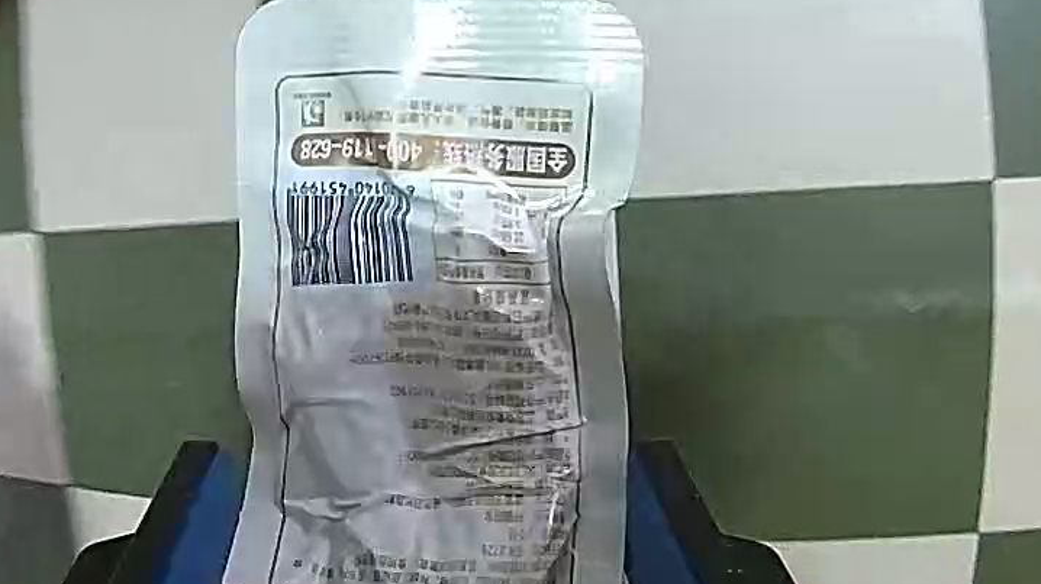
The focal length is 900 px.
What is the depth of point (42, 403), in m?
0.232
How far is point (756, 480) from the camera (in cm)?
16.4
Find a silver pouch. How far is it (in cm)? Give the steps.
Location: (431, 348)
Opposite edges: (246, 407), (626, 420)
Size in the image = √((626 - 246)² + (420 - 407)²) = 380 px
Real size ≈ 5.4 cm
Distance from the camera = focal length × real size / size in the image = 900 × 5.4 / 380 = 12.8 cm
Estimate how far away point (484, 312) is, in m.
0.116
